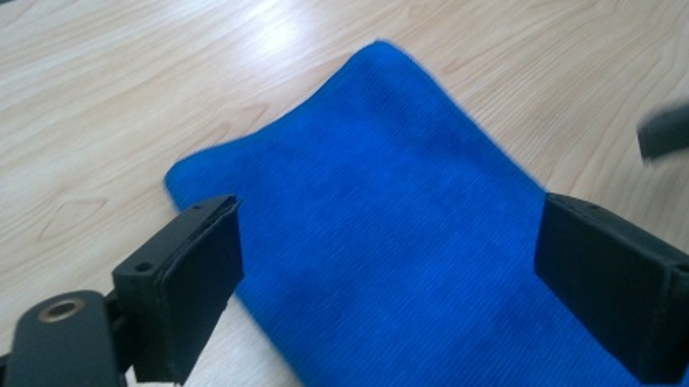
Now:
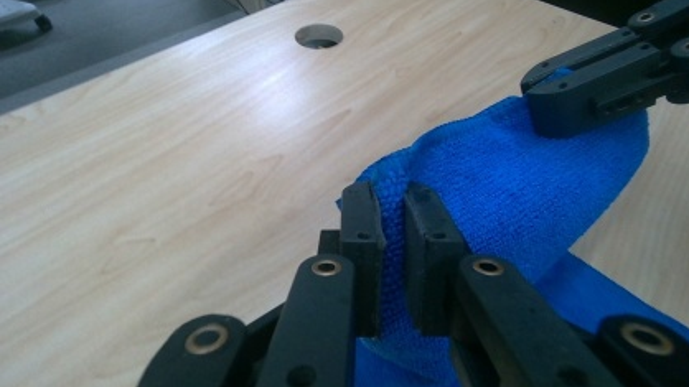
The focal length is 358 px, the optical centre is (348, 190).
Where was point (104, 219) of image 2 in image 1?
[45, 172]
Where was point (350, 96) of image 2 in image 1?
[354, 36]
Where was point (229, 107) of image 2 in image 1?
[207, 41]
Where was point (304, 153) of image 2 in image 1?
[294, 104]
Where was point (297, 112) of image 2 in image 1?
[289, 52]
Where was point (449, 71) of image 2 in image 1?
[474, 13]
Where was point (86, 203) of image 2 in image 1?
[23, 150]
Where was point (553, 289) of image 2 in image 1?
hidden
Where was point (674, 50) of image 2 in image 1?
moved
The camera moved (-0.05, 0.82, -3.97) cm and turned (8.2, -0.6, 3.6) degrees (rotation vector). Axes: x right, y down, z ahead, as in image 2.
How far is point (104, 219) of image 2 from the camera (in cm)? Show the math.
Same point in image 1: (45, 172)
Lens distortion: small
Without the rotation = (45, 172) rotated by (-8.2, 0.6, -3.6) degrees = (50, 242)
Shift in x = 50 − 104 = -54 px
Pixels from centre = 50 − 348 = -298 px
Depth = (focal length × move right − pixels from centre × move ahead) ÷ shift = (358 × (-0.05) − (-298) × (-3.97)) ÷ (-54) = (-17.9 − 1183.06) ÷ (-54) = -1200.96 ÷ (-54) = 22.2 cm
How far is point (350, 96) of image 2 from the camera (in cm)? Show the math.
Same point in image 1: (354, 36)
Lens distortion: small
Without the rotation = (354, 36) rotated by (-8.2, 0.6, -3.6) degrees = (350, 93)
Shift in y = 93 − 96 = -3 px, too small to triangulate
Depth ≈ 30.4 cm
